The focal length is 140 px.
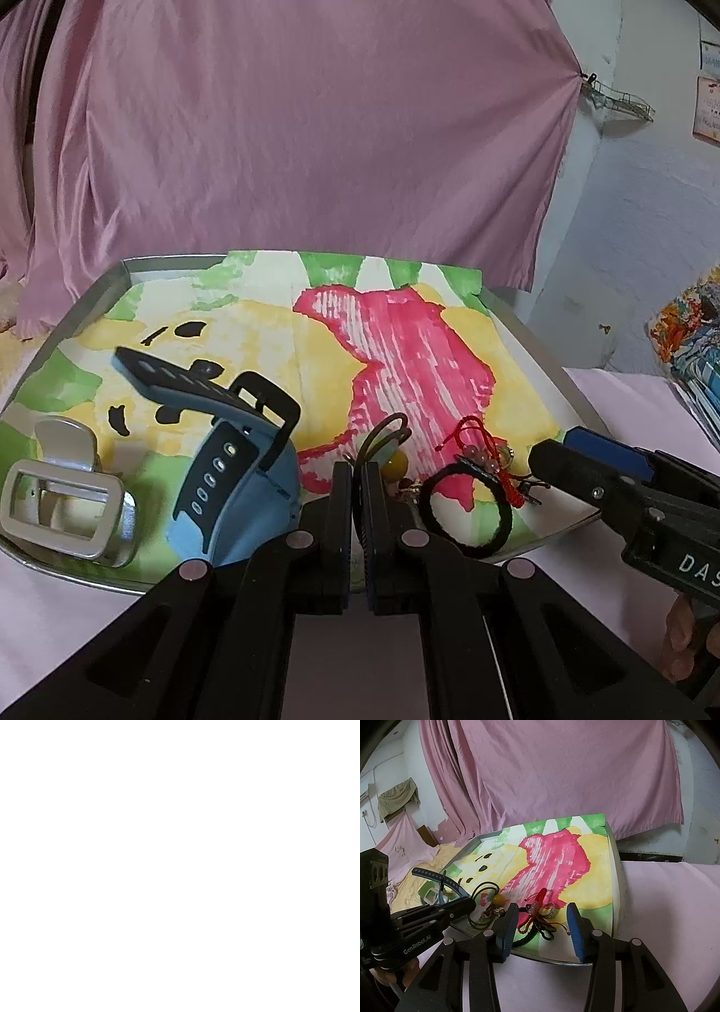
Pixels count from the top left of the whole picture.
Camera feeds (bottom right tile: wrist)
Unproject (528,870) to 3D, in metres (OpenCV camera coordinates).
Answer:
(-0.020, -0.002, 0.230)

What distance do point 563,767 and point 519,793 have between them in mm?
330

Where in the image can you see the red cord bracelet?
[537, 906]

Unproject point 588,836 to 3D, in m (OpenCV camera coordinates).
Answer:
(0.086, -0.063, 0.236)

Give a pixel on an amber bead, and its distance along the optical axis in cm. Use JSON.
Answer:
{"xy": [497, 899], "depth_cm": 18.2}

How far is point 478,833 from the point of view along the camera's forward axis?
137.9 centimetres

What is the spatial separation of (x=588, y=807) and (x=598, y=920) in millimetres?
813

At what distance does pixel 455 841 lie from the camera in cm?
169.2

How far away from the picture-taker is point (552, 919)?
5.80 inches

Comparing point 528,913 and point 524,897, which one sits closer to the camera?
point 528,913

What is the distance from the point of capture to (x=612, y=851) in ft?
0.585

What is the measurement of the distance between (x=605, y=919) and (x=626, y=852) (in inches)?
42.97

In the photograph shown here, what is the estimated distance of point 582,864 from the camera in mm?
204

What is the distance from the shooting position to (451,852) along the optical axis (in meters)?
1.429

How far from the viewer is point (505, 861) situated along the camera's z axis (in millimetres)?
270

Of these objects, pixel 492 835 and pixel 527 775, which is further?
pixel 527 775

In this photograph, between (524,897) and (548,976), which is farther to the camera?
(524,897)

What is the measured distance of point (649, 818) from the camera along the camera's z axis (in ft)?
2.096

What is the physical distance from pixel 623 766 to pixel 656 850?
0.734 meters
